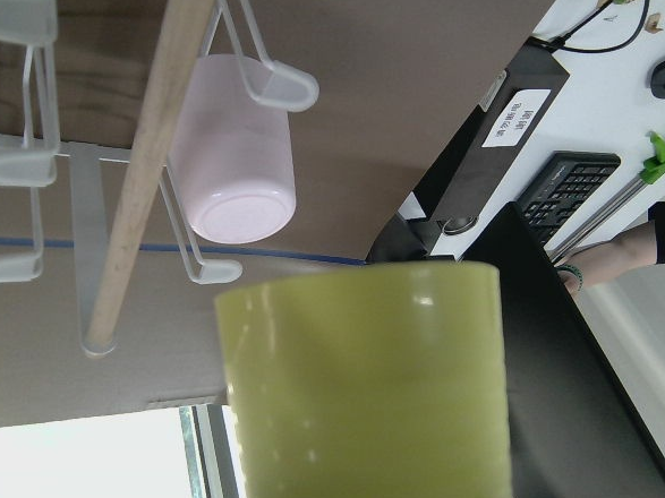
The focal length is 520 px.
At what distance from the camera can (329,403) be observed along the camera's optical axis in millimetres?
111

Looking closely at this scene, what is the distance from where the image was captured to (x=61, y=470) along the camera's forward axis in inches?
76.29

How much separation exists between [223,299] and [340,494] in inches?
2.04

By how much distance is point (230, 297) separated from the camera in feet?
0.414

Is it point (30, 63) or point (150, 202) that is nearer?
point (150, 202)

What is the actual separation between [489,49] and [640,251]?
865 mm

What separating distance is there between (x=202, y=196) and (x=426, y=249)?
599 mm

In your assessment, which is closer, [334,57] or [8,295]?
[334,57]

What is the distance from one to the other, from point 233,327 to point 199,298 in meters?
0.500

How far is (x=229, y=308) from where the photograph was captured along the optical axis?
0.127 meters

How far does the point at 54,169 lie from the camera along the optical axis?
0.724 feet

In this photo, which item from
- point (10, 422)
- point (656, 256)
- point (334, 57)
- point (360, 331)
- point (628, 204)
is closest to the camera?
point (360, 331)

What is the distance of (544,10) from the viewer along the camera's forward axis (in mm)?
425

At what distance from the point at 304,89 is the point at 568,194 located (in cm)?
74.4

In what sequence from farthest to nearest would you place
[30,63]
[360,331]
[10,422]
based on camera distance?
1. [10,422]
2. [30,63]
3. [360,331]

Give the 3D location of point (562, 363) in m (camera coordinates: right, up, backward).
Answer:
(0.224, -0.112, -0.513)

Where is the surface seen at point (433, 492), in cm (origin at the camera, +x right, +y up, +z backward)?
(2.1, -5.1, -11.1)

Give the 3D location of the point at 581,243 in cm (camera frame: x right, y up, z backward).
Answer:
(50.3, 1.0, -105.8)

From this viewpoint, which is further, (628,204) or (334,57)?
(628,204)

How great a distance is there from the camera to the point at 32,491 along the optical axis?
1841 mm

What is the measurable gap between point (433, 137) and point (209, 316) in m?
0.344

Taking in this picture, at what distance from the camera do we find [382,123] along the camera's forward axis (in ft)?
1.552

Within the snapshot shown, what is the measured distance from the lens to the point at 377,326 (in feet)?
0.359
